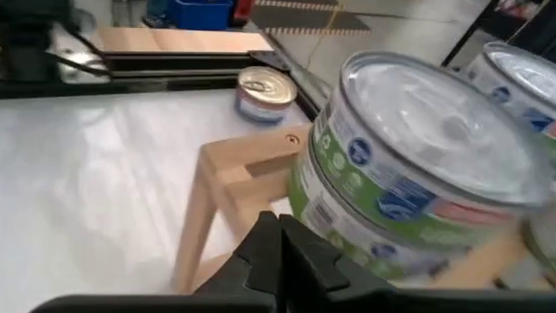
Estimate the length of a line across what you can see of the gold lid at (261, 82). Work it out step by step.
Actual span ≈ 8.4 cm
Edges: (240, 73), (294, 97)
Span in pixels = √((294 - 240)² + (97 - 73)²) = 59 px
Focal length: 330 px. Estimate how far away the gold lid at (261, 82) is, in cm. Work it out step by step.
Distance = focal length · actual span / span in pixels = 330 · 8.4 / 59 = 47.0 cm
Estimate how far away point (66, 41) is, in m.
0.441
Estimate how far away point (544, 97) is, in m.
0.170
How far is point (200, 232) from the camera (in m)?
0.205
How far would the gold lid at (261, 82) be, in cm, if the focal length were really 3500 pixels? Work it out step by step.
Distance = focal length · actual span / span in pixels = 3500 · 8.4 / 59 = 498.3 cm
